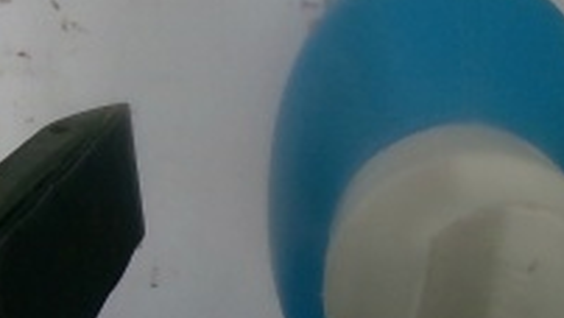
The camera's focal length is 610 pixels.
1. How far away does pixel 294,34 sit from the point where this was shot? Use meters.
0.240
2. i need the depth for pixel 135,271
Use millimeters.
282
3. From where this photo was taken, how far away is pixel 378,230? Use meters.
0.063
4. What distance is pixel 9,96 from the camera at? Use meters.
0.261
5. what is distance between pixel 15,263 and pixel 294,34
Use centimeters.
18.4
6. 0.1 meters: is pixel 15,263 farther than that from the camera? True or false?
false
